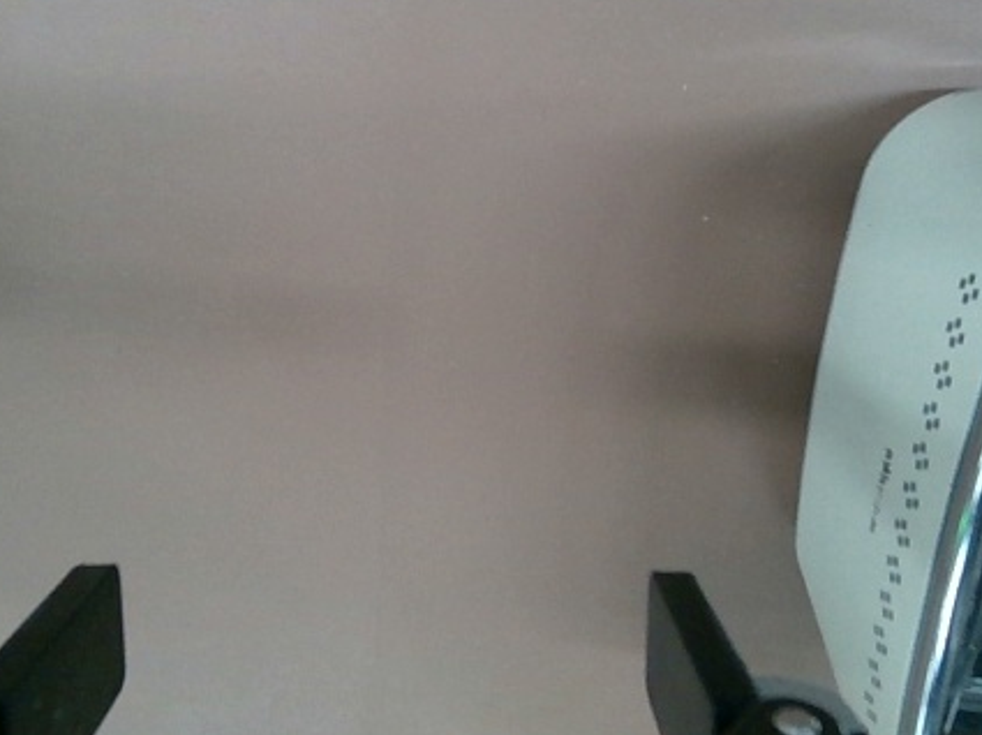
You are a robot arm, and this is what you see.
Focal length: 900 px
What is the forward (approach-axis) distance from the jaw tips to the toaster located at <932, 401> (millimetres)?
96
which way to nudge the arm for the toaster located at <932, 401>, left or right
right
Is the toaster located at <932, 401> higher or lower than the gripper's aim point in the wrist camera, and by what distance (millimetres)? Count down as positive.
-9
